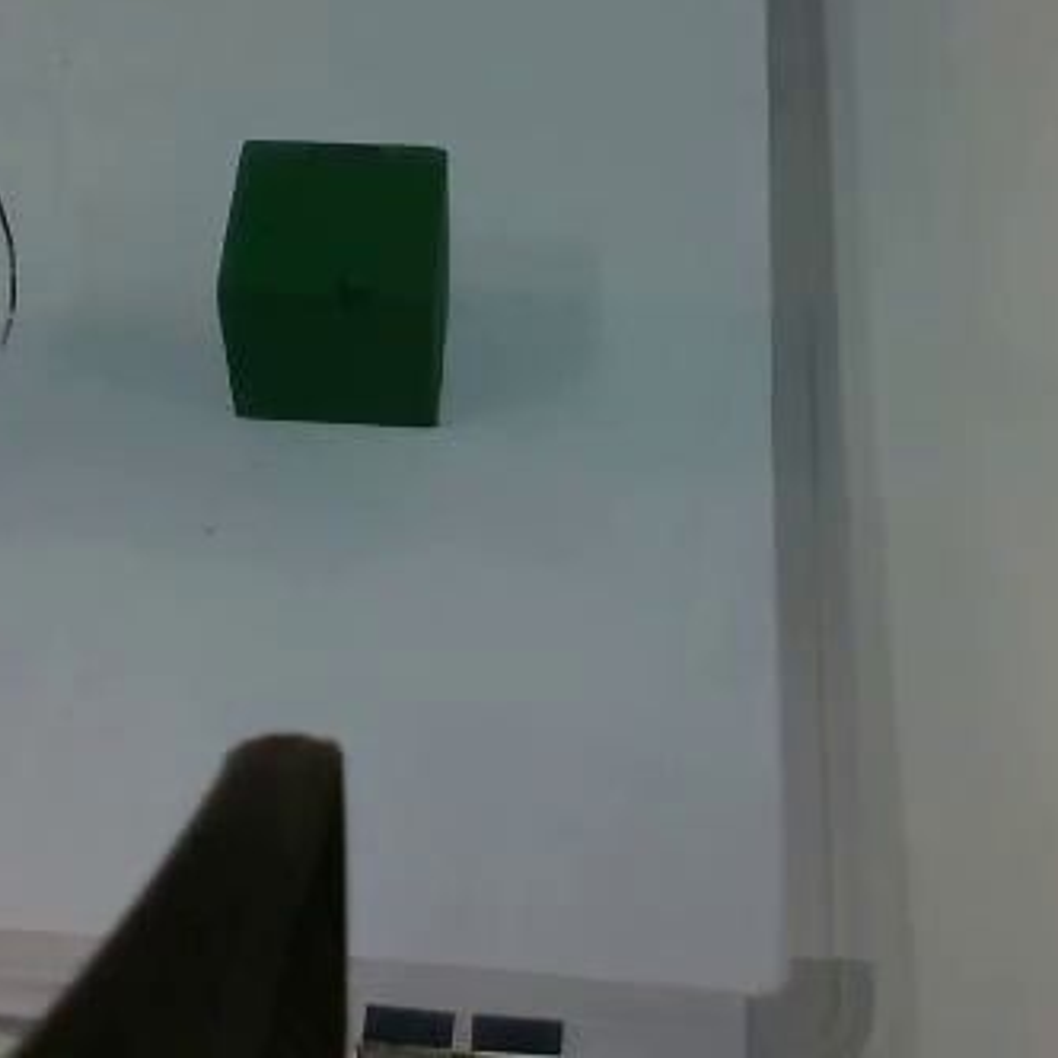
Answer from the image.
| the green cube measured width | 5.1 cm. |
| depth reading for the green cube | 42.5 cm. |
